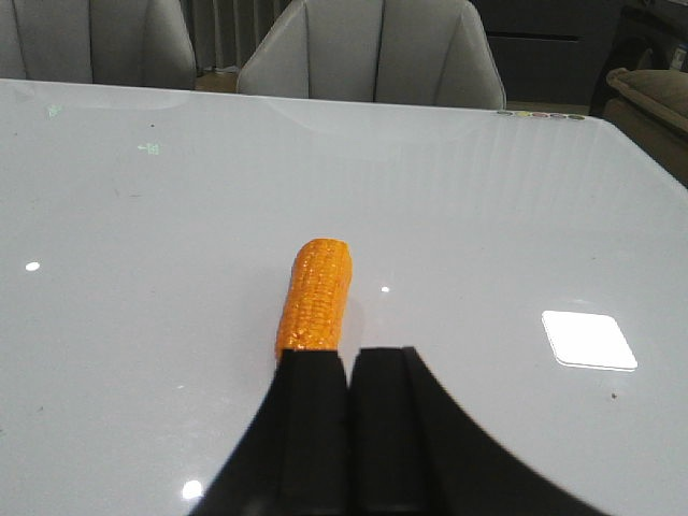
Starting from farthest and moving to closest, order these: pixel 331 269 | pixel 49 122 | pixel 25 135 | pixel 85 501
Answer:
pixel 49 122
pixel 25 135
pixel 331 269
pixel 85 501

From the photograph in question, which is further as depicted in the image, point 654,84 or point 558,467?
point 654,84

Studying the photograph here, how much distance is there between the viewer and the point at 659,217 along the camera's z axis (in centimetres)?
55.6

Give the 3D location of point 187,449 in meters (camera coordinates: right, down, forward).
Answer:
(-0.084, 0.112, 0.291)

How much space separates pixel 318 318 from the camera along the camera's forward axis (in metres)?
0.34

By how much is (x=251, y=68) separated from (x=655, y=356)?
78.0cm

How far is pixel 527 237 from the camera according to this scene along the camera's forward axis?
1.667 feet

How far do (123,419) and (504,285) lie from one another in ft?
0.98

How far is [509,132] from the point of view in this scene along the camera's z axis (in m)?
0.77

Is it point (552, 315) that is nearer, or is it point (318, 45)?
point (552, 315)

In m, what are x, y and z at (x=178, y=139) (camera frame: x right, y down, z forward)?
(-0.212, -0.139, 0.696)

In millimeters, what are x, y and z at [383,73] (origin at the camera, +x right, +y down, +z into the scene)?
(80, -322, 994)

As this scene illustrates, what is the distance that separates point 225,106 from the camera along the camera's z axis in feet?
2.69

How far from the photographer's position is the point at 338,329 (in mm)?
345

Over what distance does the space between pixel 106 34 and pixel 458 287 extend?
3.318 feet

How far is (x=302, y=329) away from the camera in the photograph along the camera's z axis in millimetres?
326

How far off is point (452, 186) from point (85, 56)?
919 millimetres

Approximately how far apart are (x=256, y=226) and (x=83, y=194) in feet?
0.63

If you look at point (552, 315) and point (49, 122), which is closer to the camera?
point (552, 315)

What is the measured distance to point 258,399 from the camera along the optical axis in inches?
12.75

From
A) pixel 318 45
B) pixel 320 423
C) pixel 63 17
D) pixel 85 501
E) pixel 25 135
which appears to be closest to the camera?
pixel 320 423

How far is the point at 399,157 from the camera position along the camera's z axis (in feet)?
2.21

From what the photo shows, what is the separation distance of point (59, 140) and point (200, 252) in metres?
0.34
